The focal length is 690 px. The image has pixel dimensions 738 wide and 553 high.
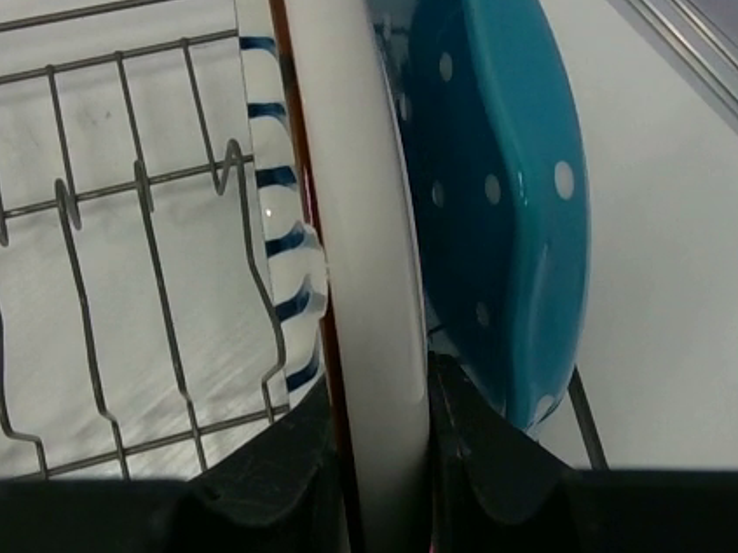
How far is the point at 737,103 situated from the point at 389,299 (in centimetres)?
34.1

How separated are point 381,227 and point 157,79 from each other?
0.876ft

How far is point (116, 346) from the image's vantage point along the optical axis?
1.009 feet

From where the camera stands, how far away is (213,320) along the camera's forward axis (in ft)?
1.022

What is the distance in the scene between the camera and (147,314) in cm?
31.1

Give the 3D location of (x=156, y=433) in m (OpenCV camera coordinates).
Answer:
(-0.092, 0.068, 0.300)

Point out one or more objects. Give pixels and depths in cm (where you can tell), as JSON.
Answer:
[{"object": "black wire dish rack", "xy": [70, 293]}, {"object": "teal dotted plate", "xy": [491, 154], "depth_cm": 13.5}]

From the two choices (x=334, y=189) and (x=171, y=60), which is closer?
(x=334, y=189)

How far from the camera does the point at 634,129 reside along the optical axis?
13.40 inches

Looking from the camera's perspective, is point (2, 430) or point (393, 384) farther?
point (2, 430)

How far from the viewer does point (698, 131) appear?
13.45 inches

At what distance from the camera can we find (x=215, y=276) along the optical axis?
31.6cm

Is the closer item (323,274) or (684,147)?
(323,274)

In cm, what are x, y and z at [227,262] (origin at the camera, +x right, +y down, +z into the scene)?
(-6.4, -0.6, 31.7)

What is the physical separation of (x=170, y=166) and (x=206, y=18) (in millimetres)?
78

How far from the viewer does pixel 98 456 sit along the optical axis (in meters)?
0.295

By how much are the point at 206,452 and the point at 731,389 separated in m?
0.243

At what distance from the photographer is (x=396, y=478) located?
0.105m
